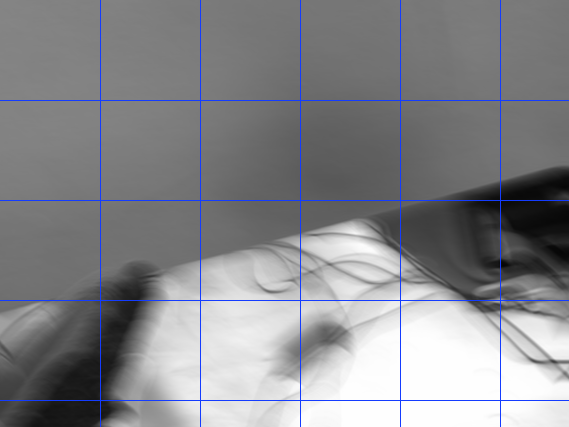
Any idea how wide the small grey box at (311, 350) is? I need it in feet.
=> The small grey box at (311, 350): about 0.3 ft.
